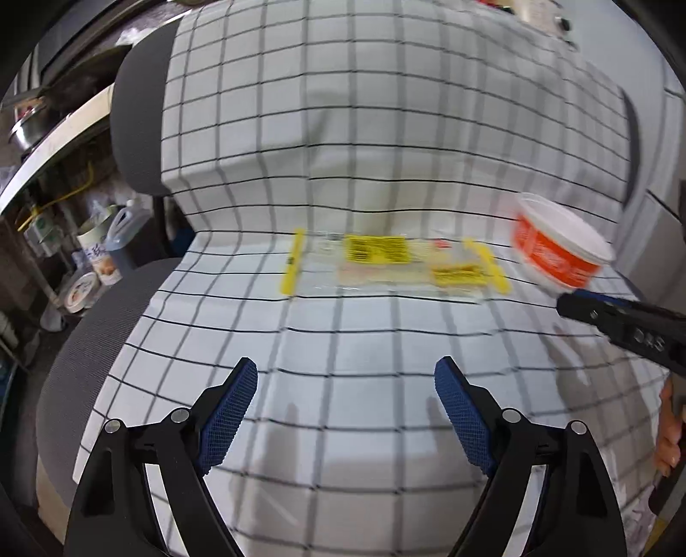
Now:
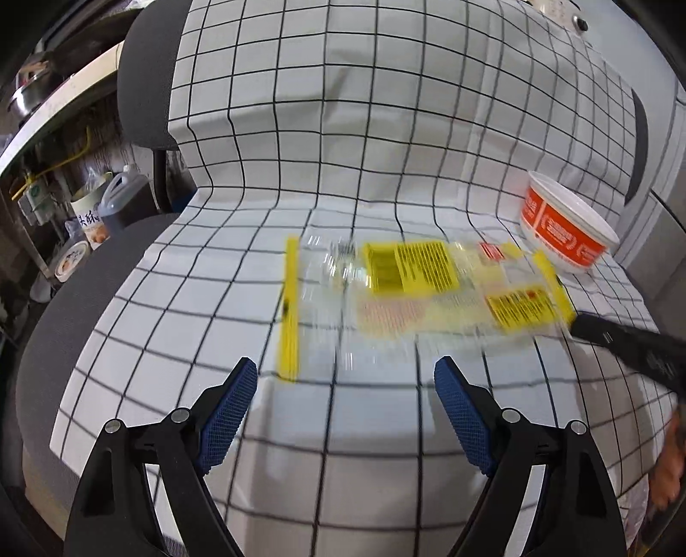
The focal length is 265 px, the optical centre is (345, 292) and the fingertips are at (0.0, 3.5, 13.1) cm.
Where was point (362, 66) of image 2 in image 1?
[342, 106]
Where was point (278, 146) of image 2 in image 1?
[268, 192]
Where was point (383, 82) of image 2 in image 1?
[364, 122]
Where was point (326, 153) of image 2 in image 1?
[315, 196]
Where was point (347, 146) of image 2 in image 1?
[335, 188]
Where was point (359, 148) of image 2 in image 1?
[346, 190]
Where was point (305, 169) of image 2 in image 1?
[296, 212]
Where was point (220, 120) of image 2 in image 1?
[210, 170]
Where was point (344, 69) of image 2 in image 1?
[323, 111]
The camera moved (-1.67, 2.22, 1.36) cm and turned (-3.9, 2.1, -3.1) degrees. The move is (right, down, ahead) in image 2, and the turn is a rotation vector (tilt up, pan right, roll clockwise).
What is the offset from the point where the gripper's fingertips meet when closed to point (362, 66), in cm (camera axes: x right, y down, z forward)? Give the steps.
Match in image 1: (342, 106)
Lens distortion: too large to triangulate
Depth by eye ≈ 18.0 cm
Right of the camera ≈ 1.6 cm
Down from the camera ≈ -21.1 cm
Offset = (right, down, depth) - fingertips = (1.6, -21.1, 18.0) - (0.0, 3.5, 13.1) = (1.6, -24.6, 4.9) cm
Would closing now pinch that exact spot? no
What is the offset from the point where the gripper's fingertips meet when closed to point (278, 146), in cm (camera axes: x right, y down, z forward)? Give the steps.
Match in image 1: (268, 192)
Lens distortion: too large to triangulate
Depth by eye ≈ 25.0 cm
Right of the camera ≈ -7.2 cm
Down from the camera ≈ -15.8 cm
Offset = (right, down, depth) - fingertips = (-7.2, -15.8, 25.0) - (0.0, 3.5, 13.1) = (-7.2, -19.3, 11.9) cm
Would closing now pinch that exact spot? no
